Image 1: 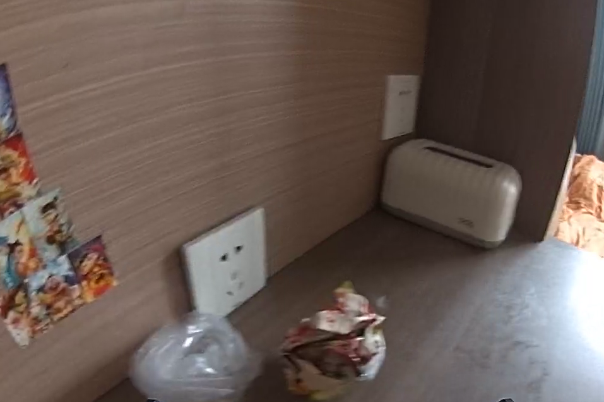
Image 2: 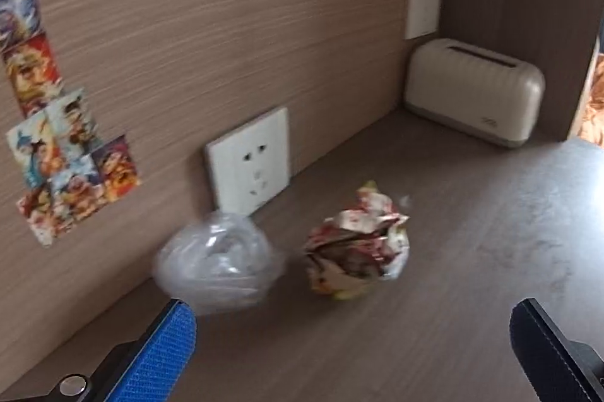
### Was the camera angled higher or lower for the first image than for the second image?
higher

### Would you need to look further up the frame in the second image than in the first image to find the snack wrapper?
yes

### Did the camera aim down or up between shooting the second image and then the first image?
up

